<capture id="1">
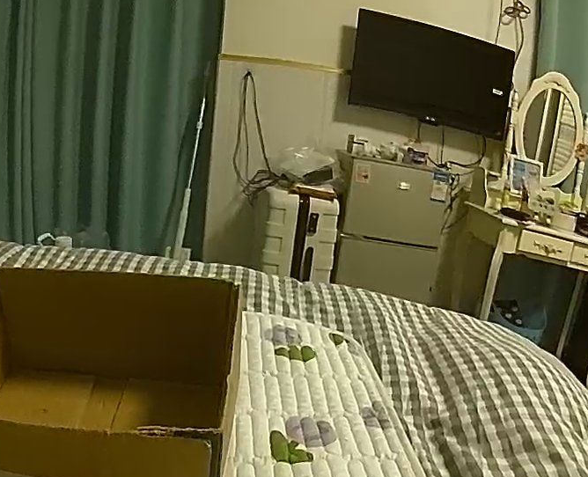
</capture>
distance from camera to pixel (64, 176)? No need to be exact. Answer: 2.3 m
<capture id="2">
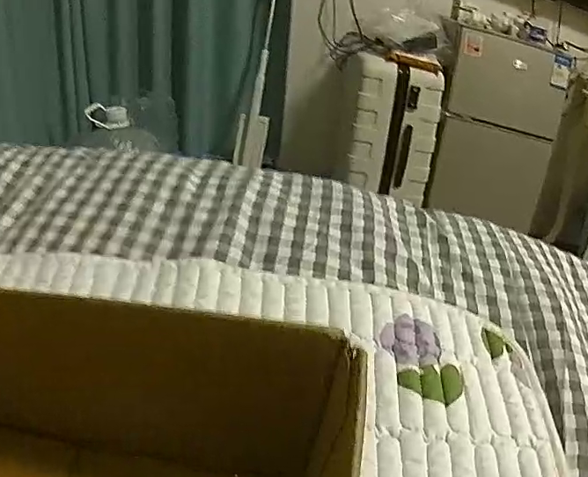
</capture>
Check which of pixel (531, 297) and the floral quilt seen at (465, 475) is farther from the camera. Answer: pixel (531, 297)
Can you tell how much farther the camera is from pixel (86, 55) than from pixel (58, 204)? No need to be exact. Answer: 1.6 m
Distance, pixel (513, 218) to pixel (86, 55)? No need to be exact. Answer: 1.7 m
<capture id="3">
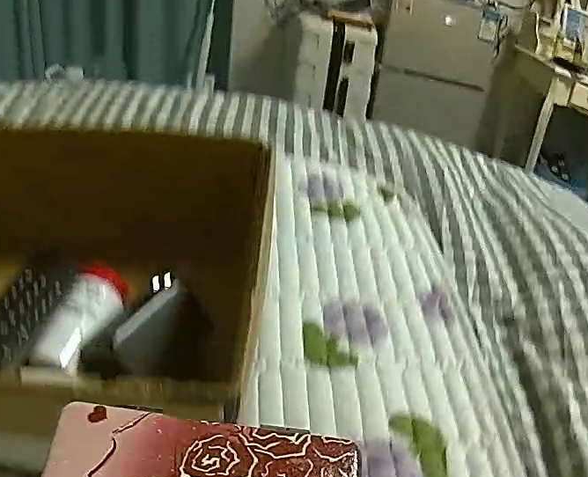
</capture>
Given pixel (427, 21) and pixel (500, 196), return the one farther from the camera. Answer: pixel (427, 21)
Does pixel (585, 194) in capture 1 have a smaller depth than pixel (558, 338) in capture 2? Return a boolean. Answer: false
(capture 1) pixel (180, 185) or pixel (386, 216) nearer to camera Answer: pixel (386, 216)
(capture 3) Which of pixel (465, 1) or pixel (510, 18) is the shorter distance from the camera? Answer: pixel (465, 1)
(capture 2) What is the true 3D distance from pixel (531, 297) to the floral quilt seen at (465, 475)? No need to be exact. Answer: 0.2 m
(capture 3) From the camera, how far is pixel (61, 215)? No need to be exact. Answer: 0.4 m
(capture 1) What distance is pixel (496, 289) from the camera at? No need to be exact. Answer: 2.3 m
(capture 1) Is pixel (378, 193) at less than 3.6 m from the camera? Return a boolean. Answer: true
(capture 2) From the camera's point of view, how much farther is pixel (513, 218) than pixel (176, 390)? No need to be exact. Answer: 1.6 m
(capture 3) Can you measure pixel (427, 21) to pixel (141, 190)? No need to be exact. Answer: 1.7 m
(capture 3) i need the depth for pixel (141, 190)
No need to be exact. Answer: 0.4 m
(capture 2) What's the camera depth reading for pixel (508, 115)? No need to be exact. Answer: 1.7 m
